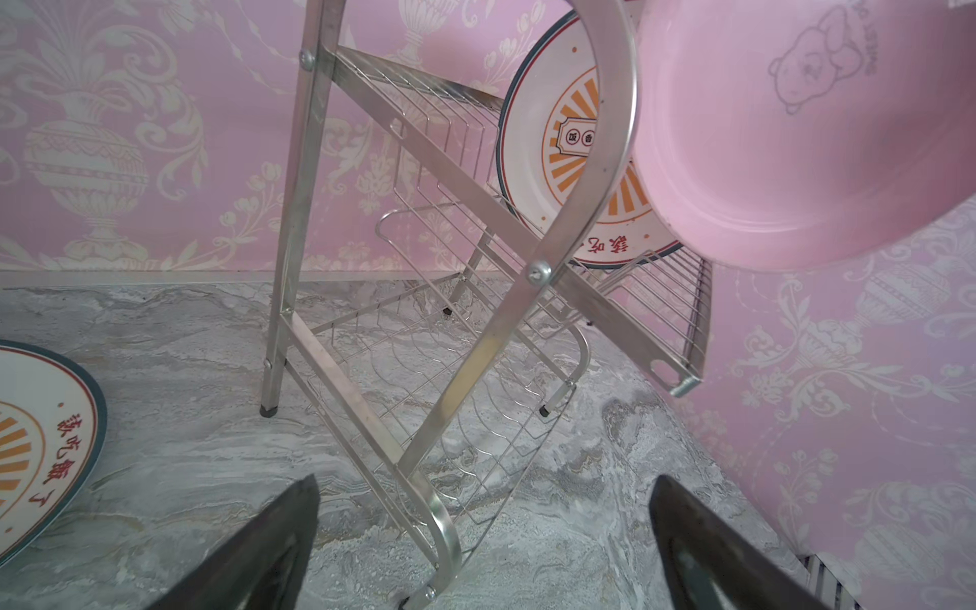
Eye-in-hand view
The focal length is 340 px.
### L/R offset to the pink plate @ (804,143) from the tips? (Unit: meters) Round it.
right by 0.18

### Robot, how far are your fingertips from the cream plate @ (547,125)? (Unit: meters) Round it. Just the number.
0.30

### Robot, how far up or down in your own frame do you need to shift to line up with the pink plate @ (804,143)? (Unit: meters) Round it.
up by 0.08

